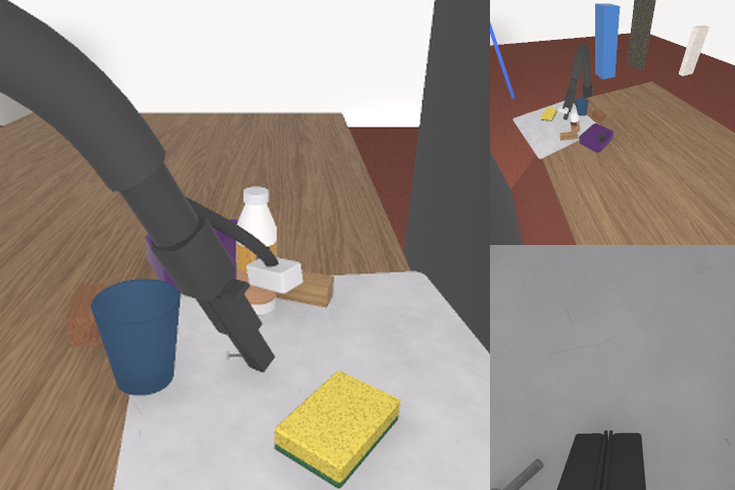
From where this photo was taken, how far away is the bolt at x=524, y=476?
It's roughly 78mm from the lens.
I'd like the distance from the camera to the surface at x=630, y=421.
That's 89mm.
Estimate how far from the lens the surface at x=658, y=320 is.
That's 92mm.
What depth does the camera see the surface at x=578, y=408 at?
87mm, roughly.
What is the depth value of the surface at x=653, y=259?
Roughly 93mm.
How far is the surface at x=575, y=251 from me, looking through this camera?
Approximately 90mm.
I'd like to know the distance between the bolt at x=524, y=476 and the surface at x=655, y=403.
Estimated: 56mm.
